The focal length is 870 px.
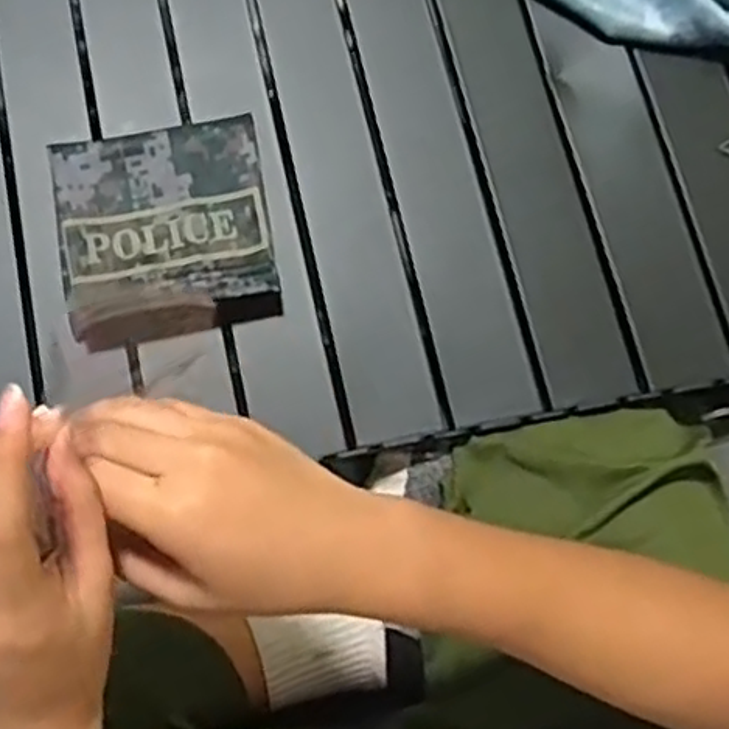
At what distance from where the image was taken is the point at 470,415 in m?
0.532

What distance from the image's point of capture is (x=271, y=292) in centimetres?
50.6

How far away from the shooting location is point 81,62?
54.7 cm

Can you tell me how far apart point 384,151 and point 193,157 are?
0.405ft

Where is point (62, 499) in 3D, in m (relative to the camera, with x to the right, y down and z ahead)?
(-0.110, 0.048, 0.302)

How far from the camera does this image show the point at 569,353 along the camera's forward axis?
0.547 m

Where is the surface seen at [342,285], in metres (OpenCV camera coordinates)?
(-0.018, -0.050, 0.538)

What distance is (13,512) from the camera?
25.4 centimetres

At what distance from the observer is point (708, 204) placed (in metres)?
0.575

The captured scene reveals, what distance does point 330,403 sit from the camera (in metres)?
0.525

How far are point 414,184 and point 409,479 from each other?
18.3cm

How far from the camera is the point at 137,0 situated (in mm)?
560

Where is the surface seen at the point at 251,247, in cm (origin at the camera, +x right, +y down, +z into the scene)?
(-7.1, -7.1, 51.4)

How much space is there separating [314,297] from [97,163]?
157mm

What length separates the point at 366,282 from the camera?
0.540m
